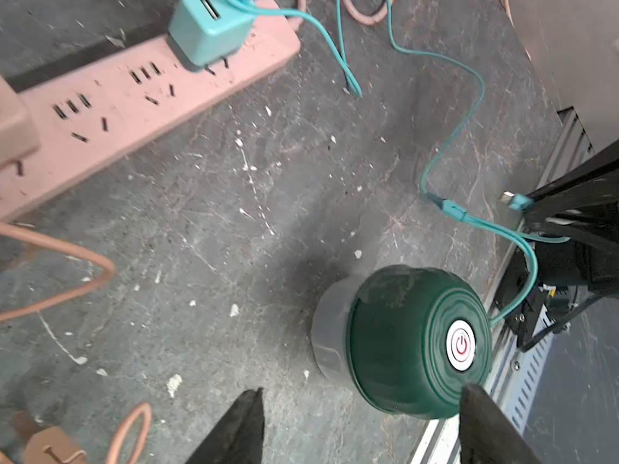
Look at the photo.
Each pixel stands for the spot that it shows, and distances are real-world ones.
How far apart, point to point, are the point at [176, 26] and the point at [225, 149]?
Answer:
It comes to 8.1 cm.
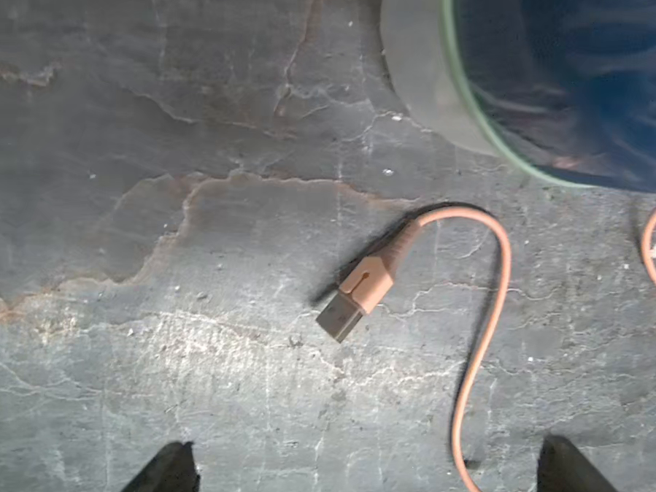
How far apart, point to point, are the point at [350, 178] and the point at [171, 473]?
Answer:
It comes to 10.8 cm.
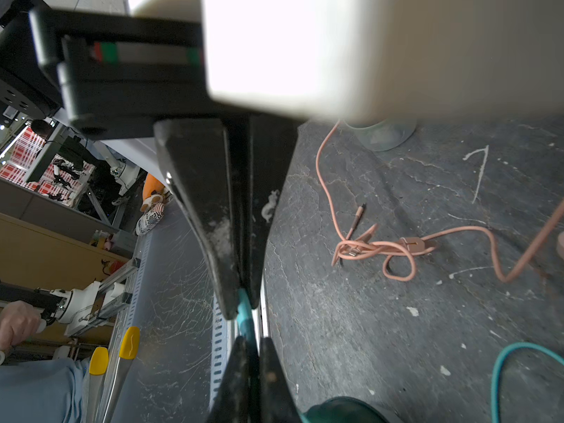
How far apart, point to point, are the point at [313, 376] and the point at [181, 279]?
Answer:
It comes to 39.1 cm.
